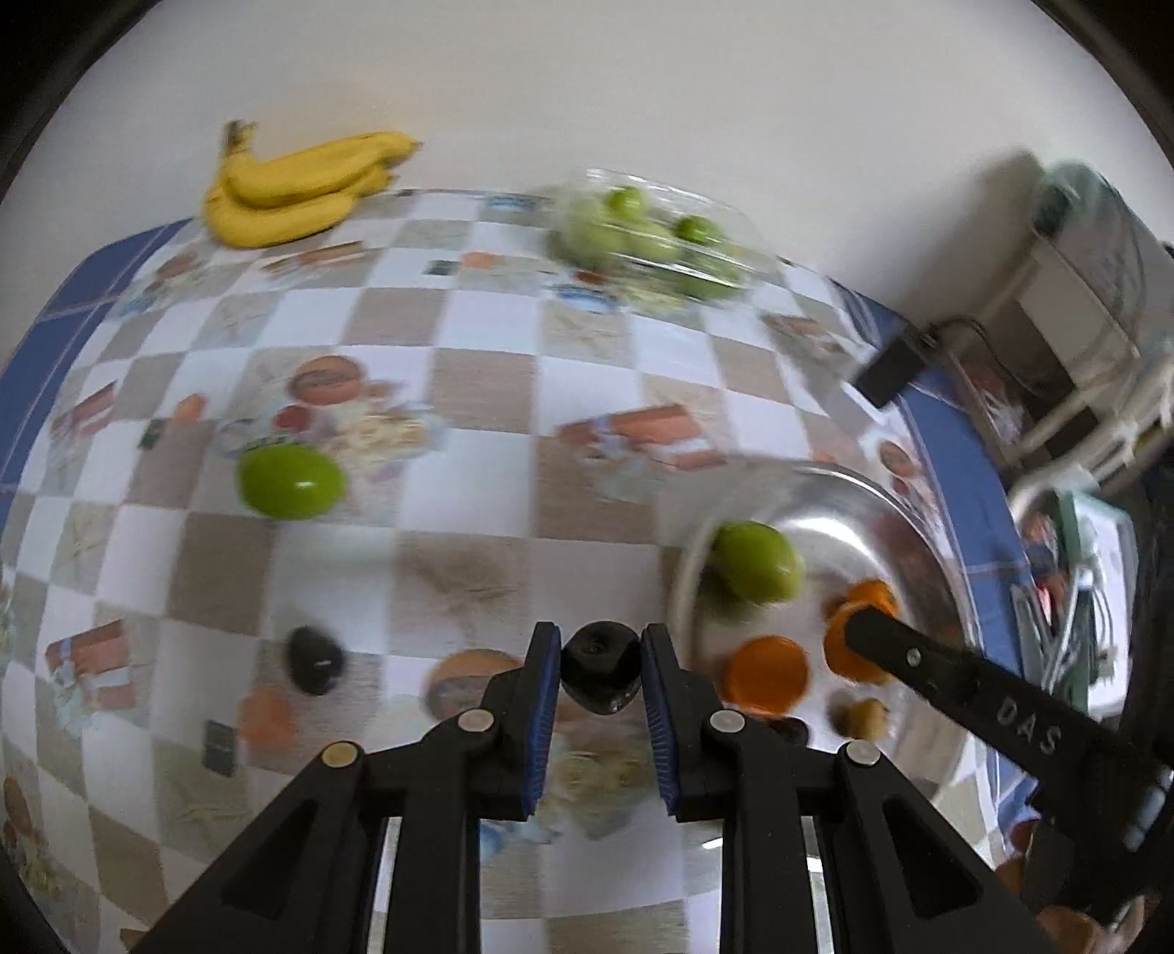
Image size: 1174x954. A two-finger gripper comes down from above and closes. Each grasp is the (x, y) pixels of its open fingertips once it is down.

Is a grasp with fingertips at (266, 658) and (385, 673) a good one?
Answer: Yes

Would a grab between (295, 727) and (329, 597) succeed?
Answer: Yes

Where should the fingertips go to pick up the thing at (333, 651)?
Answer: [[307, 716], [338, 616]]

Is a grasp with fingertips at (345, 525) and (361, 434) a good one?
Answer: No

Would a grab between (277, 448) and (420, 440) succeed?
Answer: No

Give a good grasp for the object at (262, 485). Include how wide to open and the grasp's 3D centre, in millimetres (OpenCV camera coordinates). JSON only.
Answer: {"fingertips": [[233, 489], [372, 494]], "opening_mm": 84, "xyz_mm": [-149, -13, 191]}

